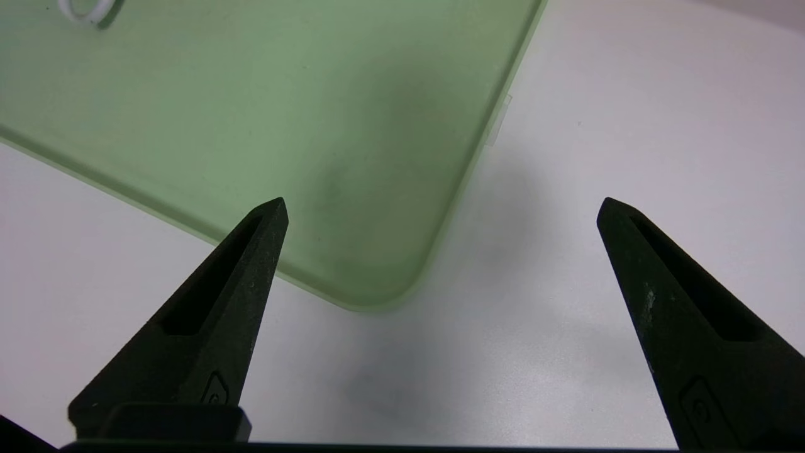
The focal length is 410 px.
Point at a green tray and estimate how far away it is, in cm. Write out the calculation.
Position in the image: (219, 106)
Edges: (33, 155), (477, 155)
Size in the image = 477 - 33 = 444 px
Physical size: about 26.4 cm
Depth = focal length * physical size / size in the image = 410 * 26.4 / 444 = 24.4 cm
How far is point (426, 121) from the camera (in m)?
0.225
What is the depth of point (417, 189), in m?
0.221
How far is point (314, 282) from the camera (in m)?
0.222
